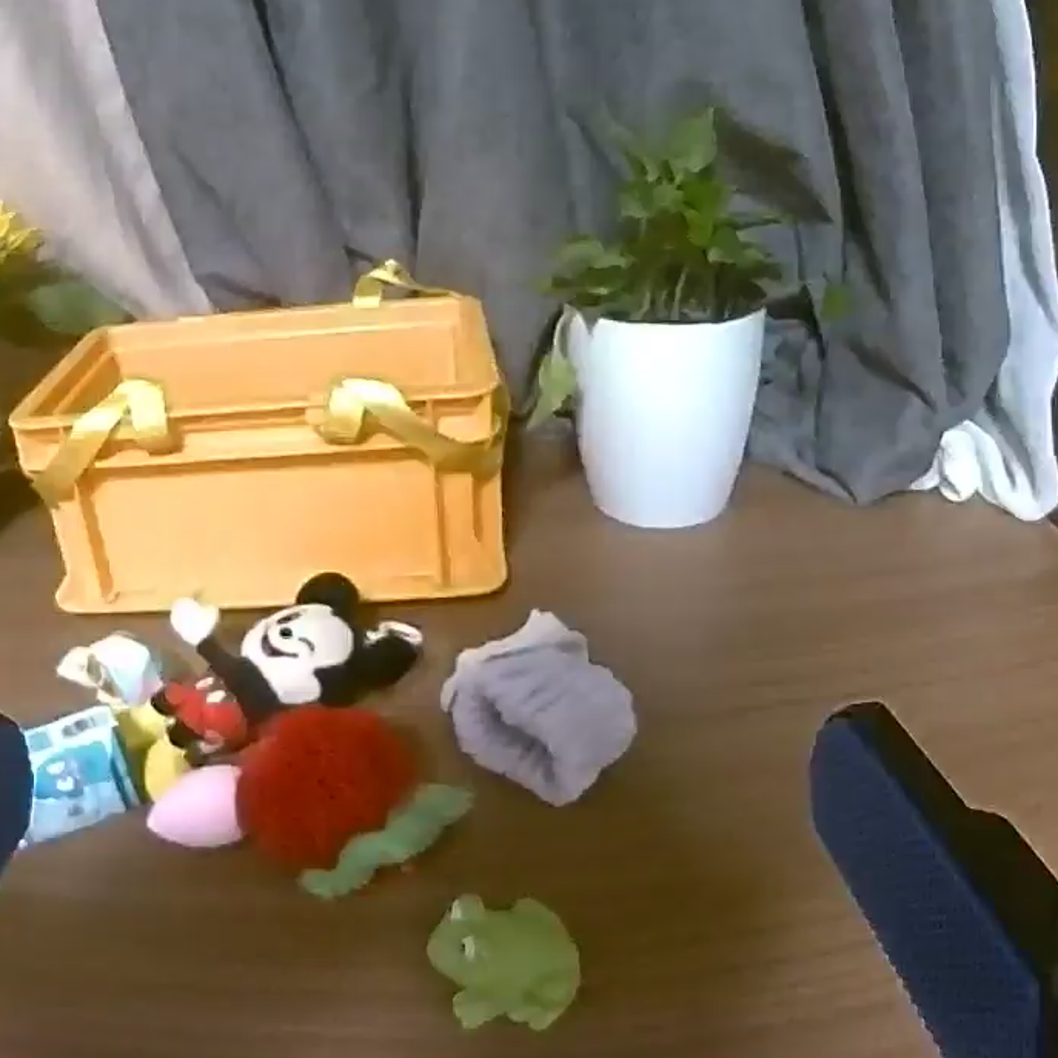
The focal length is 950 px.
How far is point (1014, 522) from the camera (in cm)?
59.8
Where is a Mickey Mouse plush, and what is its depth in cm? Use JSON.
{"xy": [313, 653], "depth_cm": 47.3}
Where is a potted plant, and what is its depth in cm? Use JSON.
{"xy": [655, 354], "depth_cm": 57.7}
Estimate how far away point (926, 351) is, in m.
0.583
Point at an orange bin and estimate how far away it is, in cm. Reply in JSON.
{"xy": [219, 459], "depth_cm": 53.8}
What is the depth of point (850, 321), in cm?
64.7
